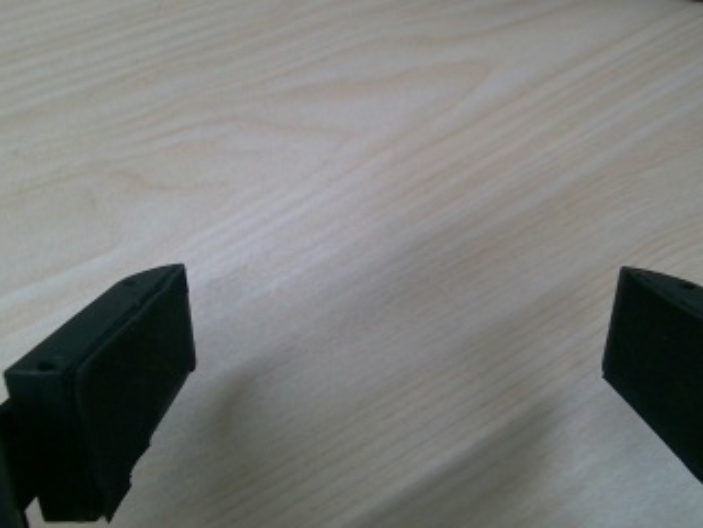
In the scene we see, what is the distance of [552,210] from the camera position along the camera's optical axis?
134 millimetres

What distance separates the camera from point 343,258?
0.415 ft

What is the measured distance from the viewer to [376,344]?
0.382ft

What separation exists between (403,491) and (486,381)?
0.03 m

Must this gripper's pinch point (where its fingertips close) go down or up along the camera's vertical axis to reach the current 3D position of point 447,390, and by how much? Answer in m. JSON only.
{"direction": "down", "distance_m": 0.022}

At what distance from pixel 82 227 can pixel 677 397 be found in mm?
141

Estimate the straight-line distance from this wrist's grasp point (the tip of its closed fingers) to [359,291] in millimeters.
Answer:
12

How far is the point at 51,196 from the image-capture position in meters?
0.13

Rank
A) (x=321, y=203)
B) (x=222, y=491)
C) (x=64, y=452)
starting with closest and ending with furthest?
(x=64, y=452) < (x=222, y=491) < (x=321, y=203)

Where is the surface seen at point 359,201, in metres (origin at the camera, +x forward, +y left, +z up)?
(0.134, -0.002, 0.018)

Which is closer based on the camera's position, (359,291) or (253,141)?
(359,291)

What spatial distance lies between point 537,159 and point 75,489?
0.444 feet

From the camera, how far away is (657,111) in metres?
0.15

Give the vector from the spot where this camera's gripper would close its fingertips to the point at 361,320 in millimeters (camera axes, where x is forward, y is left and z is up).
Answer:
(6, 8, -6)

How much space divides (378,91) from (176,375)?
0.11m

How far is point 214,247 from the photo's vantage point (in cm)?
12.8

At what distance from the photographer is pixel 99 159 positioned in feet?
0.46

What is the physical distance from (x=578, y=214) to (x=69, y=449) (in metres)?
0.13

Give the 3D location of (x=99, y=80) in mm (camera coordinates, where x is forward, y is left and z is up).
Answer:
(154, 81, 59)

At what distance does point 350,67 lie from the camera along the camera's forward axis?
0.16 metres

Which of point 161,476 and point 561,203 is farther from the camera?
point 561,203

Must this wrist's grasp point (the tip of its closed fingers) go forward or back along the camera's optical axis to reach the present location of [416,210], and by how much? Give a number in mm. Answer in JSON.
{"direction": "forward", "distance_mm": 20}

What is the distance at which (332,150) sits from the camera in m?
0.14

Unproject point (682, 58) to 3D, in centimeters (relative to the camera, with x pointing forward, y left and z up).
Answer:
(16.2, -11.4, 7.1)

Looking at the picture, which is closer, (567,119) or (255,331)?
(255,331)

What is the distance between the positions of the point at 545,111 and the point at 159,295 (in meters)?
0.13

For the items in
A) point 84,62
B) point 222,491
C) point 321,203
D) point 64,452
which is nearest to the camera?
point 64,452
